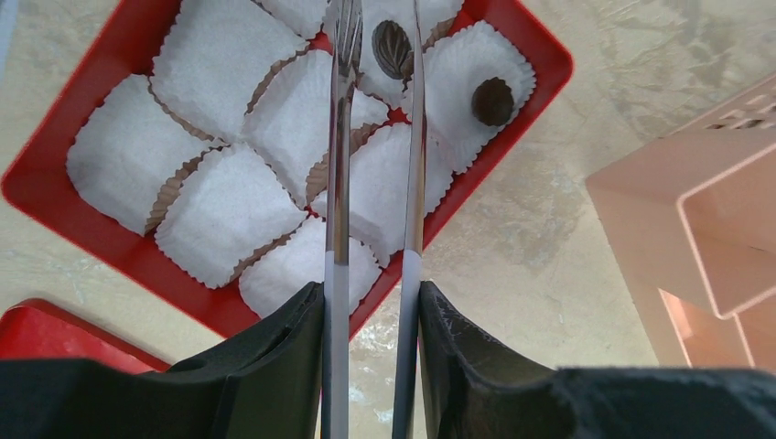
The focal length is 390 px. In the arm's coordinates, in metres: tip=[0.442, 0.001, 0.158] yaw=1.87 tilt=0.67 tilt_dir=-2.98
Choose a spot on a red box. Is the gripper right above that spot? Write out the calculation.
Red box: pixel (38, 191)
Going straight down, the gripper lands at: (360, 226)
Gap right in the image ≈ -0.178 m
Gap up in the image ≈ 0.030 m
Image right, in the arm's axes = (cos(yaw), sin(yaw)) = (cos(1.87), sin(1.87)) = (-0.295, 0.956)
Image up, in the arm's axes = (-sin(yaw), cos(yaw)) = (-0.956, -0.295)
Move = gap right × image right + gap up × image up = -0.178 × (-0.295, 0.956) + 0.030 × (-0.956, -0.295) = (0.024, -0.179) m
Goal = tip + move = (0.442, 0.001) + (0.024, -0.179) = (0.466, -0.178) m
Length of the move = √(0.024² + (-0.179)²) = 0.181 m
Lined up (within 0.02 m)? 0.181 ≥ 0.02, so no
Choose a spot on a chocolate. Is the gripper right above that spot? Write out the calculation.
Chocolate: pixel (491, 98)
Going straight down, the gripper lands at: (360, 226)
Gap right in the image ≈ 0.083 m
Gap up in the image ≈ 0.086 m
Image right, in the arm's axes = (cos(yaw), sin(yaw)) = (cos(1.87), sin(1.87)) = (-0.295, 0.956)
Image up, in the arm's axes = (-sin(yaw), cos(yaw)) = (-0.956, -0.295)
Move = gap right × image right + gap up × image up = 0.083 × (-0.295, 0.956) + 0.086 × (-0.956, -0.295) = (-0.107, 0.054) m
Goal = tip + move = (0.442, 0.001) + (-0.107, 0.054) = (0.335, 0.055) m
Length of the move = √((-0.107)² + 0.054²) = 0.120 m
Lined up (within 0.02 m)? 0.120 ≥ 0.02, so no
